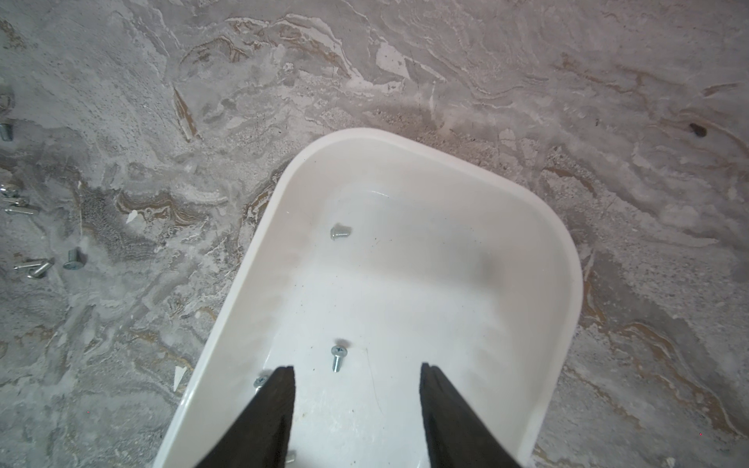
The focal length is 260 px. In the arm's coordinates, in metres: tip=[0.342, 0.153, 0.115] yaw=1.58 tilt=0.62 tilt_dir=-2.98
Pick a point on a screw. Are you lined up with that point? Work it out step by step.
Screw: at (339, 351)
Spot straight below the gripper: (375, 325)
Offset right in the picture ≈ -0.026 m
Offset up in the picture ≈ -0.018 m
Picture right, in the arm's axes = (cos(yaw), sin(yaw)) = (cos(1.58), sin(1.58)) = (-0.009, 1.000)
Picture up, in the arm's axes = (-sin(yaw), cos(yaw)) = (-1.000, -0.009)
Move = offset right × picture right + offset up × picture up = -0.026 × (-0.009, 1.000) + (-0.018) × (-1.000, -0.009) = (0.018, -0.026) m
Target = tip + move = (0.342, 0.153) + (0.018, -0.026) = (0.360, 0.127) m
Distance to move = √(0.018² + (-0.026)²) = 0.032 m
Lined up (within 0.02 m)? 0.032 ≥ 0.02, so no
